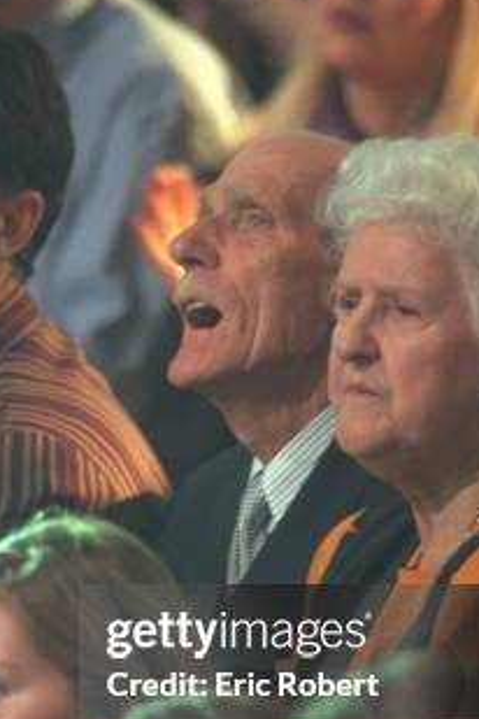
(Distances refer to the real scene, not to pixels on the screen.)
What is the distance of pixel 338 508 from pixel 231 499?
30cm

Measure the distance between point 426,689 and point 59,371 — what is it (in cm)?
105

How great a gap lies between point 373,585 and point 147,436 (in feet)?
2.54

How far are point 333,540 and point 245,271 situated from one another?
369 millimetres

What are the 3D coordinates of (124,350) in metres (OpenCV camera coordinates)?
(-0.14, -0.01, 12.58)

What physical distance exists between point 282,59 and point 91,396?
6.25 feet

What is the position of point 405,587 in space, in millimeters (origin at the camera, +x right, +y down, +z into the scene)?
(184, 253, 11297)

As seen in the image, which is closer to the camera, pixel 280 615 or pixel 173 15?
pixel 280 615

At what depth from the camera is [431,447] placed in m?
11.3

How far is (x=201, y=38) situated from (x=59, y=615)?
92.6 inches

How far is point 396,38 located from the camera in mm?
13224

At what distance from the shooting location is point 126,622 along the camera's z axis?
11.6 m

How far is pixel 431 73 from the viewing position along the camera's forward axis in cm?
1318

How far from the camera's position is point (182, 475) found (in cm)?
1199

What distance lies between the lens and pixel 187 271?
1185 centimetres

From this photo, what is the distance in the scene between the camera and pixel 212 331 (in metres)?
11.8

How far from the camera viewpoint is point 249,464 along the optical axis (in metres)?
11.8

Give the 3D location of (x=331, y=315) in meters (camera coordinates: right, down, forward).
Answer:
(0.11, -0.05, 11.65)

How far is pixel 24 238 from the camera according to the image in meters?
12.2
